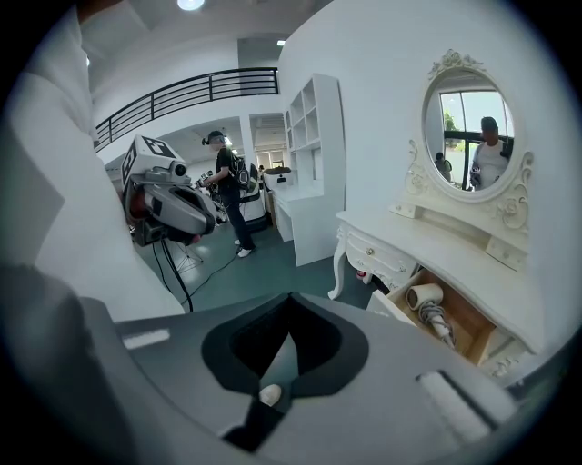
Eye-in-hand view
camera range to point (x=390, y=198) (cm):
82.2
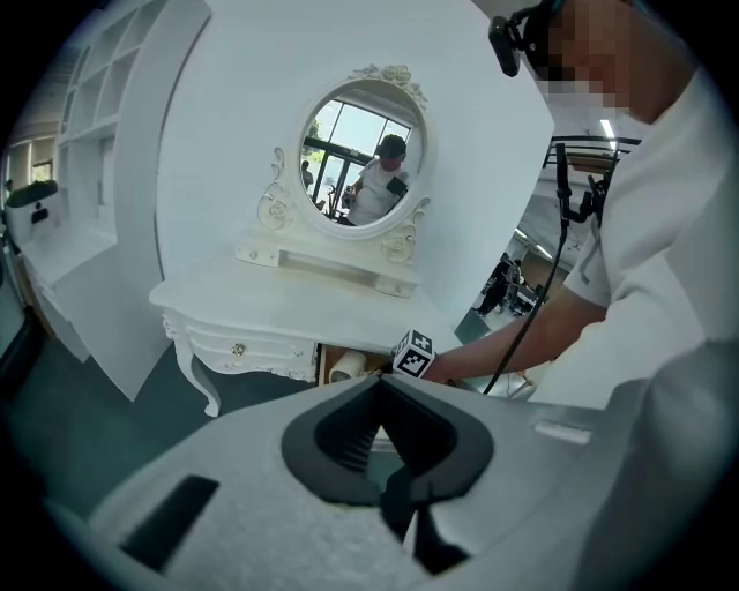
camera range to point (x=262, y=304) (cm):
43.6
